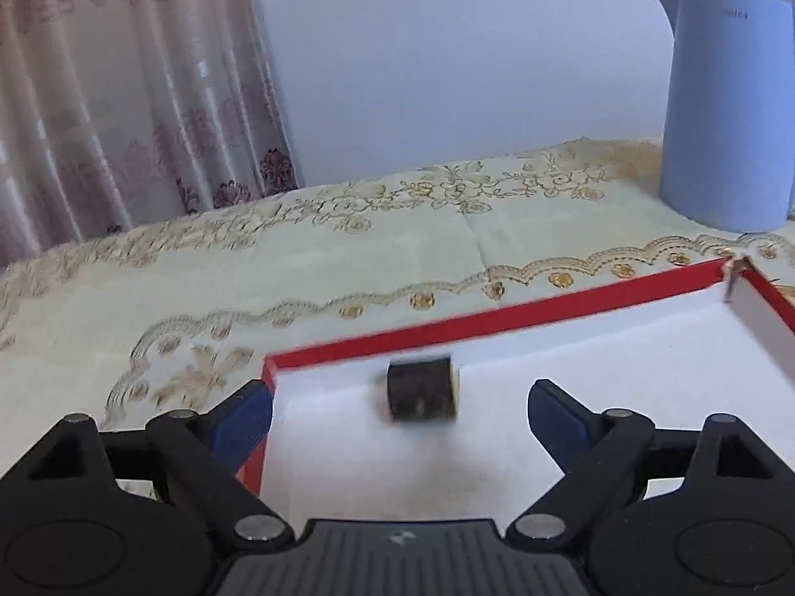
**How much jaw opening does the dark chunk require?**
3.3 cm

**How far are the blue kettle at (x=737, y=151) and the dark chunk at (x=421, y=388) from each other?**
34.8 cm

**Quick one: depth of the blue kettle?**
33.9 cm

